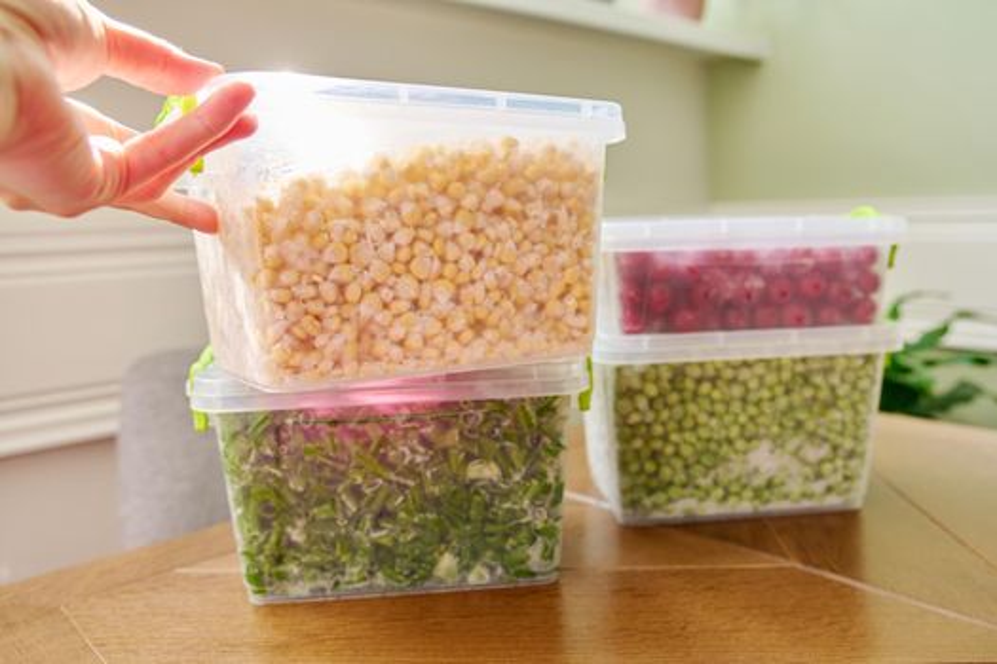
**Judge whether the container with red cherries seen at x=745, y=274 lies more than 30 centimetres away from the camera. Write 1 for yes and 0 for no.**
1

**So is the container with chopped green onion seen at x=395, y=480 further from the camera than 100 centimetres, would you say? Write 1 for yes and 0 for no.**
0

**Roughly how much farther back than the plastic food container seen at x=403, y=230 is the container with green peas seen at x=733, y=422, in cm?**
12.9 centimetres

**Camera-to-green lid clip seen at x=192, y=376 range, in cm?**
64.1 centimetres

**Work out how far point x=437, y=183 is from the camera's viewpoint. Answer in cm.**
59.4 centimetres

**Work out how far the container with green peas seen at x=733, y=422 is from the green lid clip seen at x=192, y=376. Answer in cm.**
28.3 centimetres

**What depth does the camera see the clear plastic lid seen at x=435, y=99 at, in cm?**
59.0 centimetres

